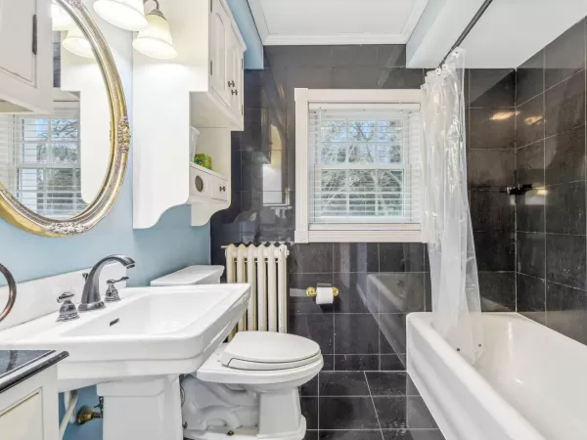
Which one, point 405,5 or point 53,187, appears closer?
point 53,187

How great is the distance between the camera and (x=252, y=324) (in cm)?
214

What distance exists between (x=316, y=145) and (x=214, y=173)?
832mm

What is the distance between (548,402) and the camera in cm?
155

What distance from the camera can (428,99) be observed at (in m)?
1.87

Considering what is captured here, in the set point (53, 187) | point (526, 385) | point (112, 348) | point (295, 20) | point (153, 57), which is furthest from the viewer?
point (295, 20)

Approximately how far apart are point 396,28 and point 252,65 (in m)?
1.00

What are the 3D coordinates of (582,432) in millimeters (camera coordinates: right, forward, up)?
(1339, 1362, -984)

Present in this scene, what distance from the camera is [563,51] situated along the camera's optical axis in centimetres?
170

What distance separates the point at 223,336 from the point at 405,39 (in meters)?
2.18

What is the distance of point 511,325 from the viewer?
1.93 m

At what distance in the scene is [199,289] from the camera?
4.50 feet

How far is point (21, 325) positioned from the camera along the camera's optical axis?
37.2 inches

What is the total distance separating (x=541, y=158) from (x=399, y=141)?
89cm

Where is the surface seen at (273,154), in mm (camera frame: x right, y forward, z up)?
(-130, 2242, 455)

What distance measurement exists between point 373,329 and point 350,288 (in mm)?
325

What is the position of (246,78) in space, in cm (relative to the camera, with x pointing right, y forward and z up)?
(-32, 228, 100)

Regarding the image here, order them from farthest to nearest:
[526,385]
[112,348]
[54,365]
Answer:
[526,385]
[112,348]
[54,365]

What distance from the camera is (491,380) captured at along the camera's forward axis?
181 centimetres

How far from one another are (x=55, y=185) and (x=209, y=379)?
1.02m

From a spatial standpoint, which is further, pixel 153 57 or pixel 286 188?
pixel 286 188

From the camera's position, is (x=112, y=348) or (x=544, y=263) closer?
(x=112, y=348)

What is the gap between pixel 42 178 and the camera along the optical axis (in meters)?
1.03
